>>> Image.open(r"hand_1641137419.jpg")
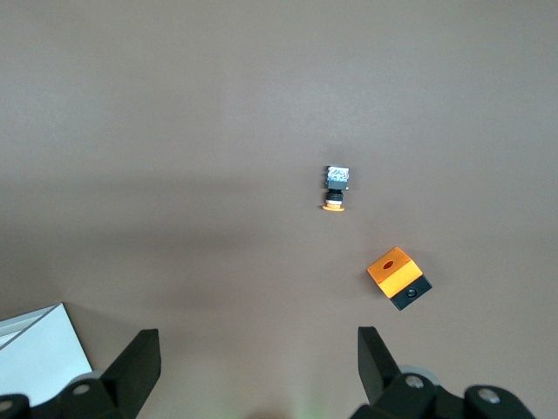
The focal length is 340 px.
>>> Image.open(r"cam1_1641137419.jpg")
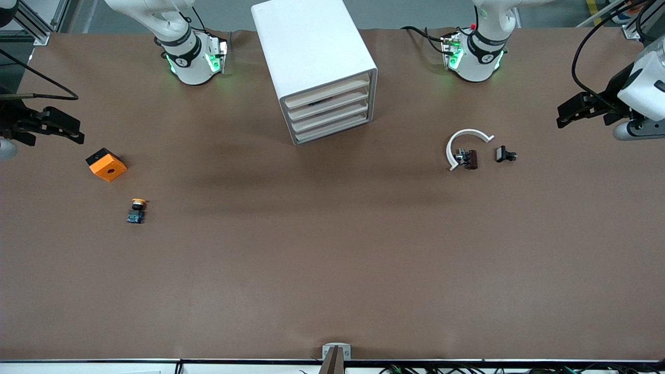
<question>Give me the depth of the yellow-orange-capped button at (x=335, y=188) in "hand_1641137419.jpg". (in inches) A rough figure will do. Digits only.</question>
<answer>23</answer>
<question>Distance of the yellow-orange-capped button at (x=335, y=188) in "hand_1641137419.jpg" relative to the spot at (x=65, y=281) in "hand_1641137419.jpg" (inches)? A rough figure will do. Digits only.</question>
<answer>21</answer>
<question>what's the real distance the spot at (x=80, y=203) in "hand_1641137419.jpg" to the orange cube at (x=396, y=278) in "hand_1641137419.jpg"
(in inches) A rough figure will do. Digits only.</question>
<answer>22</answer>
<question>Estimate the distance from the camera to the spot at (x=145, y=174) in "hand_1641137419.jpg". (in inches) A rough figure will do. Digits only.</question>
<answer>23</answer>
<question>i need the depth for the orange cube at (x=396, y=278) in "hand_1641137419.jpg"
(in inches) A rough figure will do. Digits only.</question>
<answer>22</answer>
